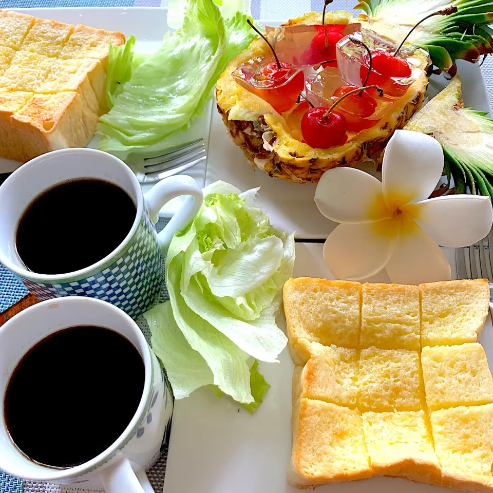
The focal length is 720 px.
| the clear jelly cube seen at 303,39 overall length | 6.0 cm. |
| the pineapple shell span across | 12.0 cm. |
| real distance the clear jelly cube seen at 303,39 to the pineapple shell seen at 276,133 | 7.2 cm. |
